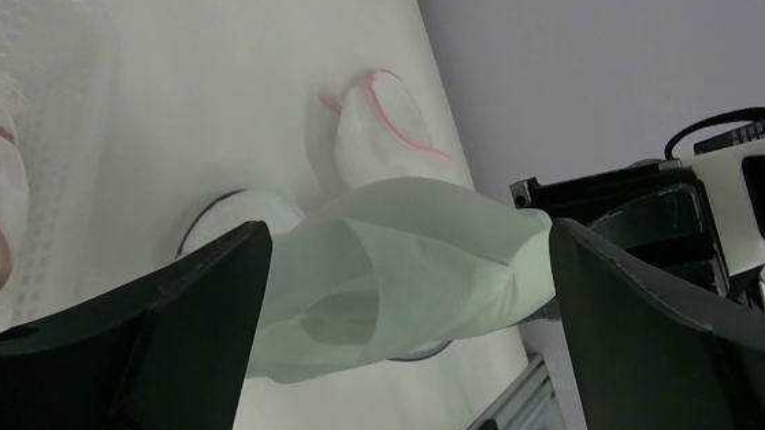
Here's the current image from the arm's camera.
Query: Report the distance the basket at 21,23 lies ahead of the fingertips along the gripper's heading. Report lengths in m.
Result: approximately 0.229m
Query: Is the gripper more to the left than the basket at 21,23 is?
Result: no
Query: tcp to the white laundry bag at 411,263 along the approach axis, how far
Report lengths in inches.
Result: approximately 0.6in
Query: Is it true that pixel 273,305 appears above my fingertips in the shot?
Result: no
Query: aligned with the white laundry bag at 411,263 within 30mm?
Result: no
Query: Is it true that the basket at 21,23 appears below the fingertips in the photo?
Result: no
